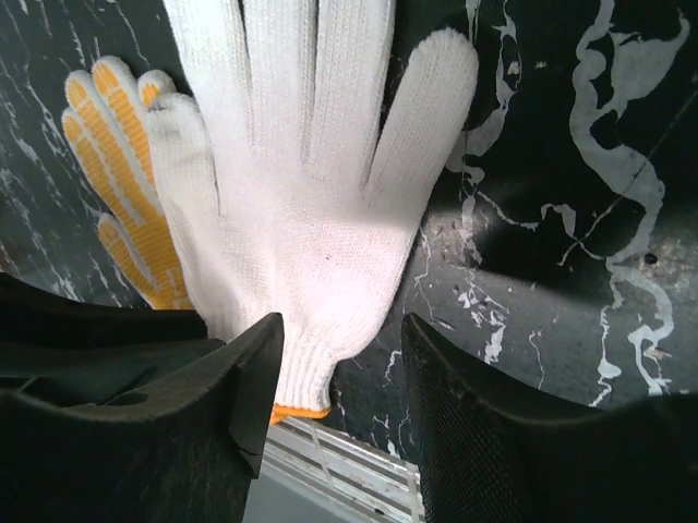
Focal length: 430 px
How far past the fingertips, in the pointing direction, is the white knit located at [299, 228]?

50 millimeters from the fingertips.

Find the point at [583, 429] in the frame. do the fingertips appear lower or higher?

In the frame, the fingertips appear higher than the point at [583, 429].

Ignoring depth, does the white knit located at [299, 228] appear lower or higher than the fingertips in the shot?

In the shot, the white knit located at [299, 228] appears higher than the fingertips.

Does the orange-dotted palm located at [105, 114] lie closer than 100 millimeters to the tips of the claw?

No.

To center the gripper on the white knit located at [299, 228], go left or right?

Going by the photo, left.

